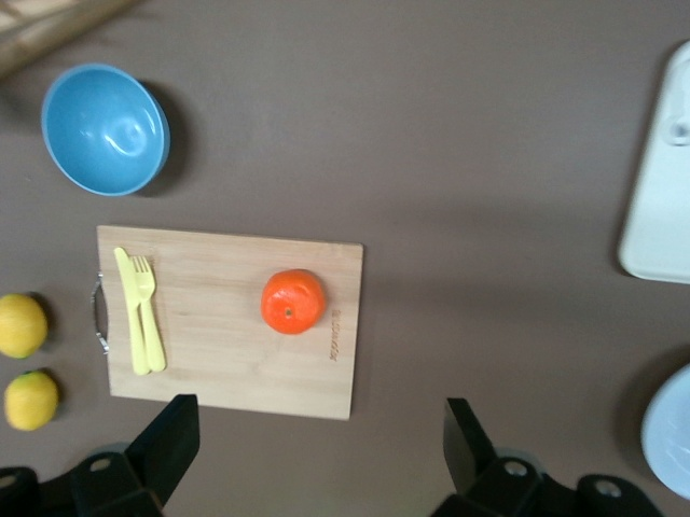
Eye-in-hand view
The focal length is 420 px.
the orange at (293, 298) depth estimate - 0.468 meters
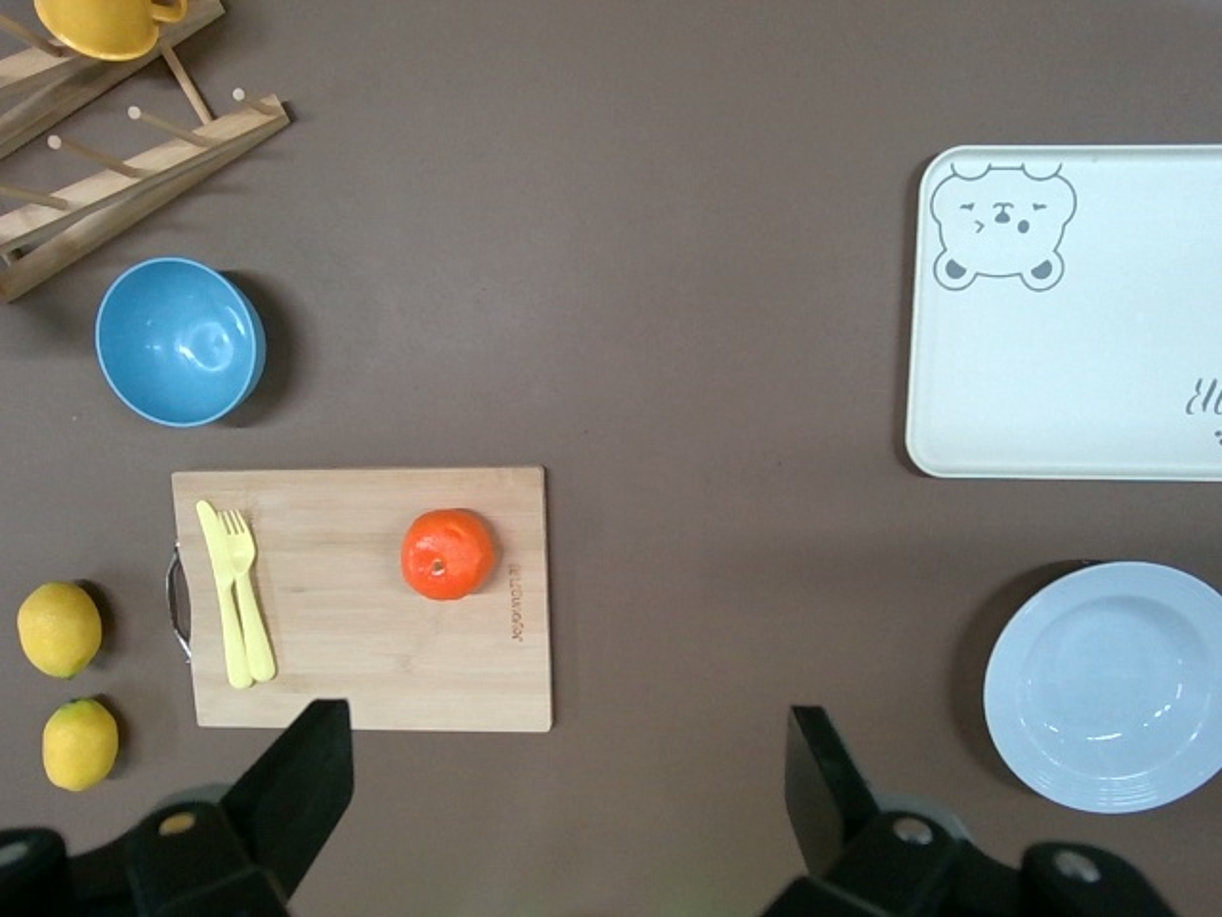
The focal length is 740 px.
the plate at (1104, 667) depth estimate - 0.639 meters
